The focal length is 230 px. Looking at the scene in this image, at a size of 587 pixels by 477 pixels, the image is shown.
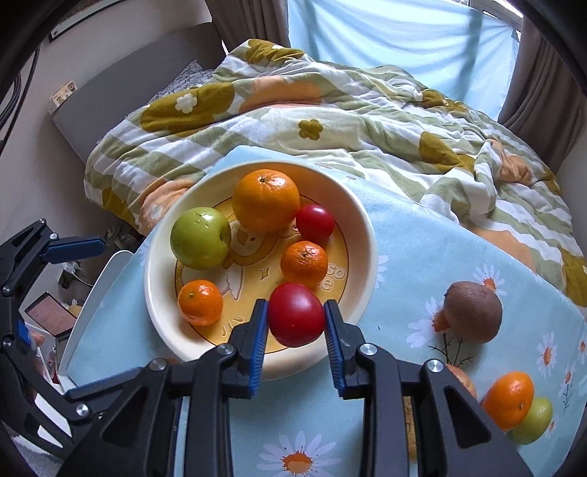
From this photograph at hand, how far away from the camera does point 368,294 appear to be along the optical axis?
0.476 feet

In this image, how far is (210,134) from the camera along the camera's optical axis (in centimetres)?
56.0

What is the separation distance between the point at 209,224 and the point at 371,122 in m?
0.559

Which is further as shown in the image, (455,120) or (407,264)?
(455,120)

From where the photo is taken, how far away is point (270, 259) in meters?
0.197

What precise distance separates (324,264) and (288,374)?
8.2 centimetres

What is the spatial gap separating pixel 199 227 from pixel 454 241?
24.4 centimetres

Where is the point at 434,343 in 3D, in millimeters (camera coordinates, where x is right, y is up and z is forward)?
(119, -79, 153)

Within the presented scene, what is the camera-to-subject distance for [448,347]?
14.8cm

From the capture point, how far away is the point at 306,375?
15.6 cm

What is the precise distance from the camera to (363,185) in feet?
0.782

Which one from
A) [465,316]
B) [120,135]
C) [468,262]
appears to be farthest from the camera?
[120,135]

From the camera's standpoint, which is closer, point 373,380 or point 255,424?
point 373,380

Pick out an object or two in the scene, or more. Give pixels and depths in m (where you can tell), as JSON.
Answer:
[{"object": "brown kiwi", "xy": [473, 312], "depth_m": 0.131}, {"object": "green apple", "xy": [201, 237], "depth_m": 0.163}, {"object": "green fruit", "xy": [534, 426]}, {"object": "large orange", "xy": [265, 200], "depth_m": 0.173}, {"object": "flowered quilt", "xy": [330, 121], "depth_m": 0.529}, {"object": "plate", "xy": [367, 235], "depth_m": 0.167}]

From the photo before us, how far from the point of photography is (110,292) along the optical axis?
18.7cm

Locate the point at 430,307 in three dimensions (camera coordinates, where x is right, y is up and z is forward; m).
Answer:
(0.120, -0.050, 0.168)

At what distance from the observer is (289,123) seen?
0.539 m

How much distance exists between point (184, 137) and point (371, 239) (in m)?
0.689
